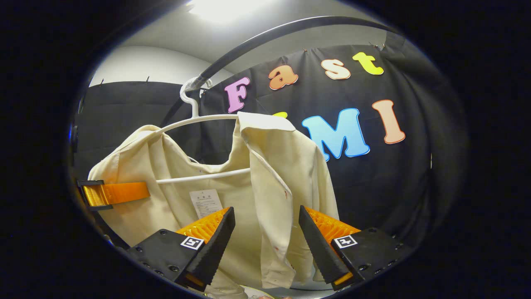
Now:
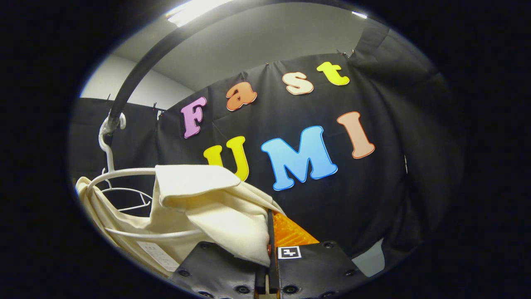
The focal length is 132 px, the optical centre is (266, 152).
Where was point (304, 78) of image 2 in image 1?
[341, 65]
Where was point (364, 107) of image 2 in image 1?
[397, 96]
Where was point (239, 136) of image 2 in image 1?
[281, 112]
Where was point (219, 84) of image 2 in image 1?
[261, 67]
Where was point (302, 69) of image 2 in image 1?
[339, 57]
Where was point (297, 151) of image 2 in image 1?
[334, 129]
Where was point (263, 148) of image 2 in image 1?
[303, 123]
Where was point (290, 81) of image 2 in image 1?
[328, 67]
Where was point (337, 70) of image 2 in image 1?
[372, 61]
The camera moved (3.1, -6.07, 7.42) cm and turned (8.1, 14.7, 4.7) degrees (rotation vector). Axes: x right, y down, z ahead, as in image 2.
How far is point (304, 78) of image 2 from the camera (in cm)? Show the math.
In image 1: (341, 65)
Lens distortion: too large to triangulate
Depth by eye ≈ 71.5 cm
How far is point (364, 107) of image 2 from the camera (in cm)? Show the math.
In image 1: (397, 96)
Lens distortion: too large to triangulate
Depth by eye ≈ 62.5 cm
